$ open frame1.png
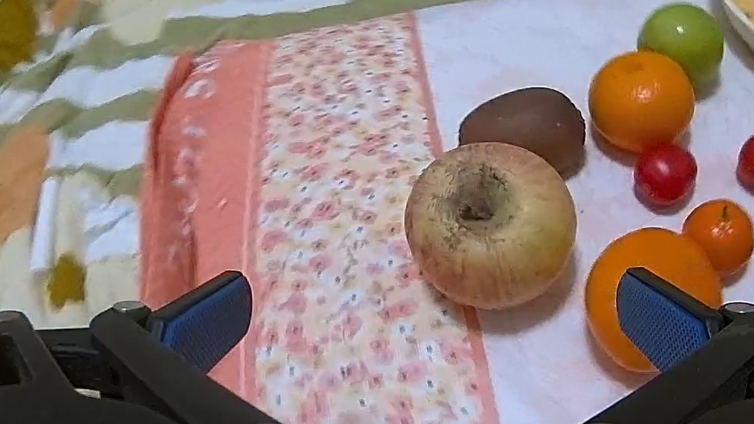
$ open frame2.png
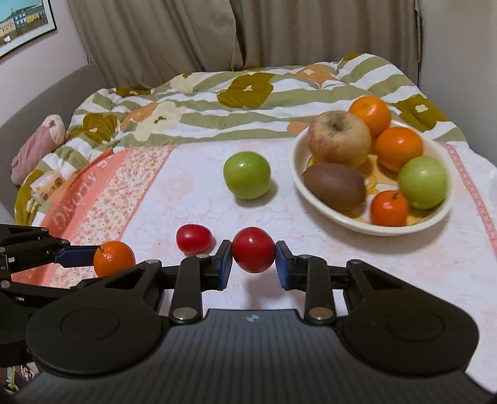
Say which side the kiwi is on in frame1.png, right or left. right
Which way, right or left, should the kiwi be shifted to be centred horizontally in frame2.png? left
